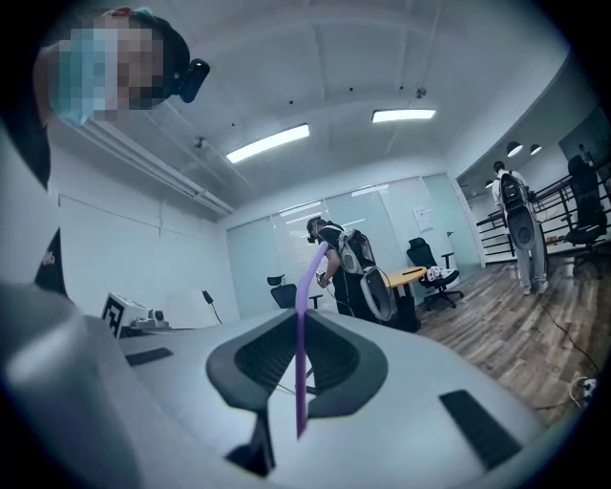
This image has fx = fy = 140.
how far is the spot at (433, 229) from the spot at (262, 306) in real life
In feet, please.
~11.9 feet

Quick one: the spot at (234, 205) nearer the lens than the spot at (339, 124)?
no

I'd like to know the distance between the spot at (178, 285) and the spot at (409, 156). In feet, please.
~16.6 feet

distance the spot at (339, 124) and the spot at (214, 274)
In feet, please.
~12.5 feet

